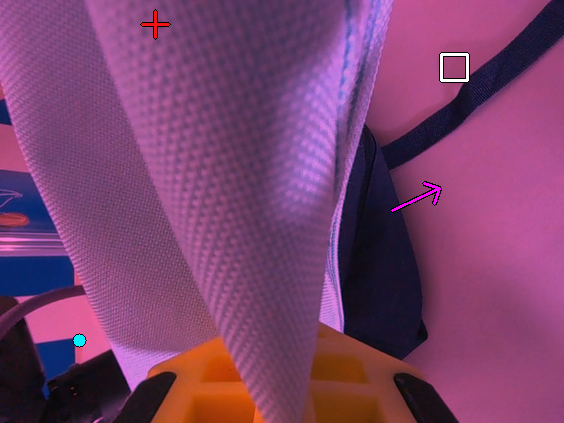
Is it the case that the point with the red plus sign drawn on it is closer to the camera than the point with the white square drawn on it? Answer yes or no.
Yes.

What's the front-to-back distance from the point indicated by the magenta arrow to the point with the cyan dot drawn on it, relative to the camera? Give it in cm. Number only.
52.2

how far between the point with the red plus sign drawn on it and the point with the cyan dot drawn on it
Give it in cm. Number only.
94.0

